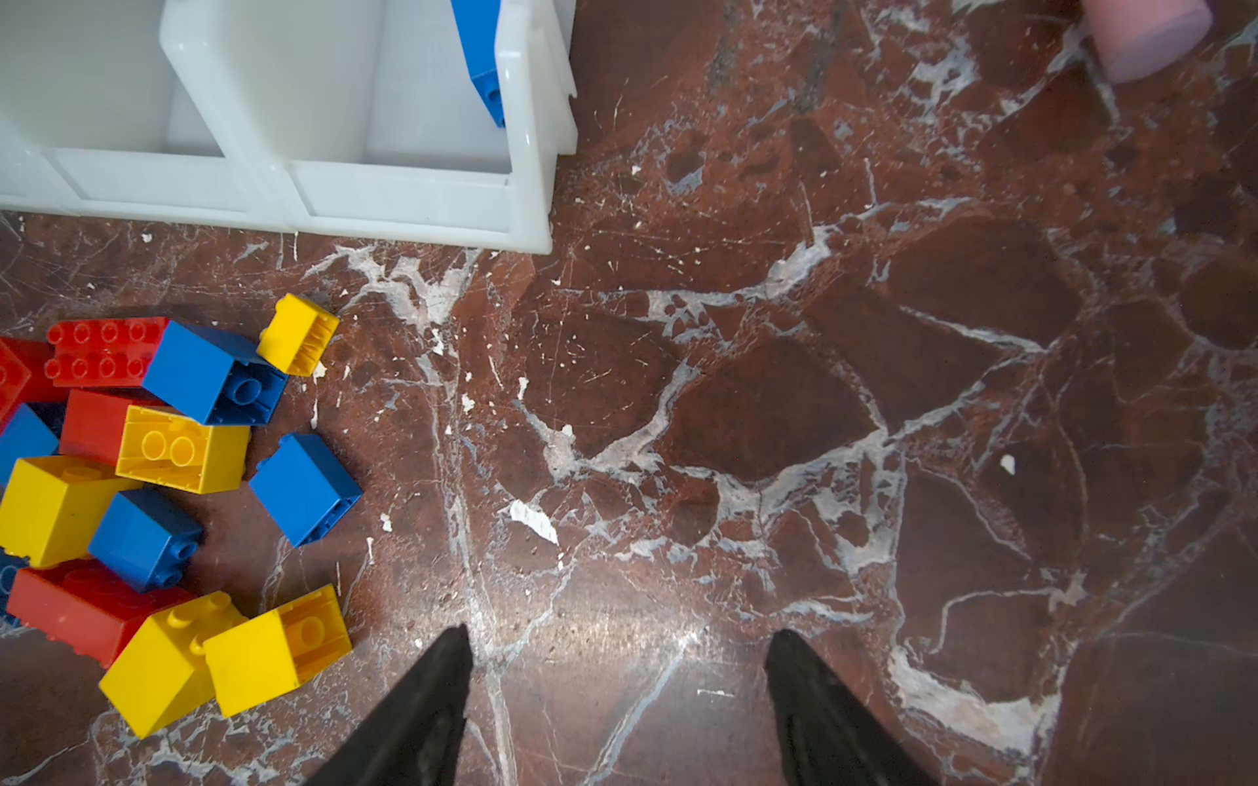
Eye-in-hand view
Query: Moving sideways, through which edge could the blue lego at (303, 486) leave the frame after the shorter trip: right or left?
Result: Left
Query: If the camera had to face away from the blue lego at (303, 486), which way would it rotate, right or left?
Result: Right
